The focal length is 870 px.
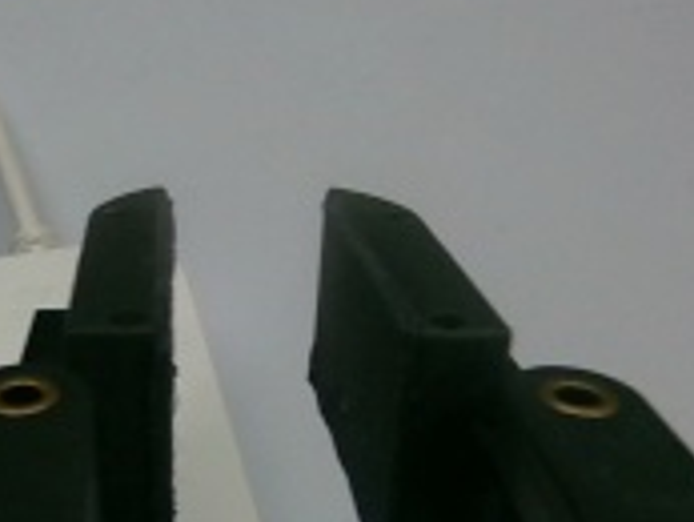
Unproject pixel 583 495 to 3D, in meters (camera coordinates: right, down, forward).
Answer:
(0.017, 0.018, 0.069)

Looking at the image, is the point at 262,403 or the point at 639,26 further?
the point at 639,26

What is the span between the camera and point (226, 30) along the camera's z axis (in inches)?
12.92

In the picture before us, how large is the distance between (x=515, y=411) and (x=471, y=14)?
298 mm

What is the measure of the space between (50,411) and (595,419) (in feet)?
0.154

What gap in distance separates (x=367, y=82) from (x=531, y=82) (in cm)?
5.9

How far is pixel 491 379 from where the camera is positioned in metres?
0.084

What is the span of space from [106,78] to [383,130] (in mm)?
98

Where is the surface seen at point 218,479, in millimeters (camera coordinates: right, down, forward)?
(-25, 43, 167)

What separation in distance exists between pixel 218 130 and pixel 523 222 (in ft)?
0.330

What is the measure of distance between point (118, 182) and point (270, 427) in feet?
0.322

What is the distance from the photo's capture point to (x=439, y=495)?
88mm

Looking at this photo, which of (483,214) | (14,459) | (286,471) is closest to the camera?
(14,459)

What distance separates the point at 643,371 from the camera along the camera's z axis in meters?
0.246

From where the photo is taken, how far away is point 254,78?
0.310 meters

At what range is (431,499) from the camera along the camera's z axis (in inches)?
3.45

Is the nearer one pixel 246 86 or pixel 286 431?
pixel 286 431

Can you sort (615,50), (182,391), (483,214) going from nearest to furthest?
(182,391) < (483,214) < (615,50)

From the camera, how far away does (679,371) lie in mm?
248

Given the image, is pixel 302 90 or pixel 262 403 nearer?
pixel 262 403

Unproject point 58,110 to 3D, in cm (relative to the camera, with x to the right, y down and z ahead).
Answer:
(-9.7, -5.1, 28.4)

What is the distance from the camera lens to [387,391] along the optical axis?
87 mm

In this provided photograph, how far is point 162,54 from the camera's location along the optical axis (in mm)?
313
